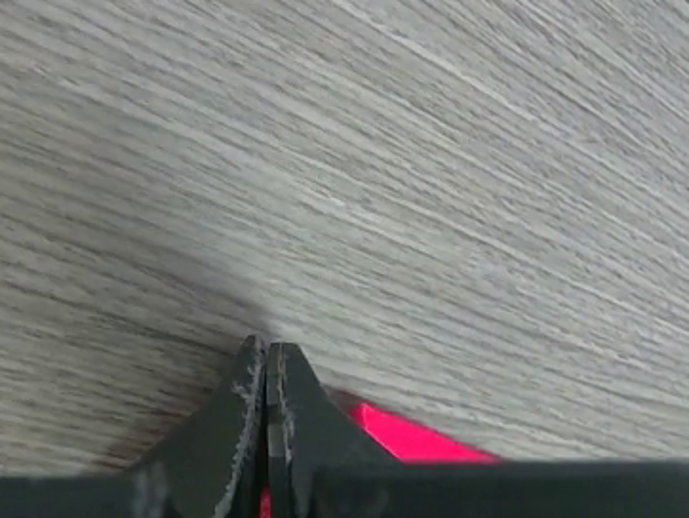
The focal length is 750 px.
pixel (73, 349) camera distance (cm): 13.3
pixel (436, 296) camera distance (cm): 17.3
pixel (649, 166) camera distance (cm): 20.1
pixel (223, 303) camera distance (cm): 14.7
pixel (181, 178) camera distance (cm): 13.8
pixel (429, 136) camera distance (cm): 16.4
